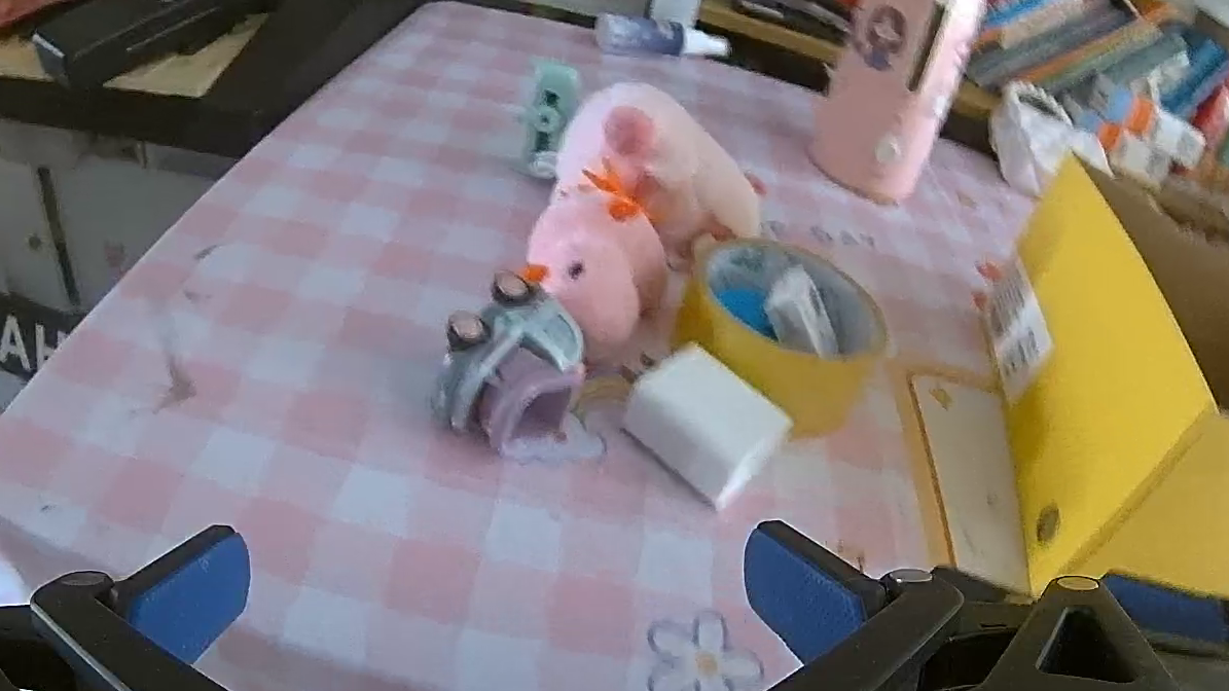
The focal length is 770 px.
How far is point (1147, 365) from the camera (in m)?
0.221
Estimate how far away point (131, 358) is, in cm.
28.9
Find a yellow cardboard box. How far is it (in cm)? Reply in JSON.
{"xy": [1157, 366], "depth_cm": 21.4}
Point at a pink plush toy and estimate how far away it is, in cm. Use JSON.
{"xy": [638, 135], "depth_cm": 33.8}
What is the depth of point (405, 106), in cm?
48.3
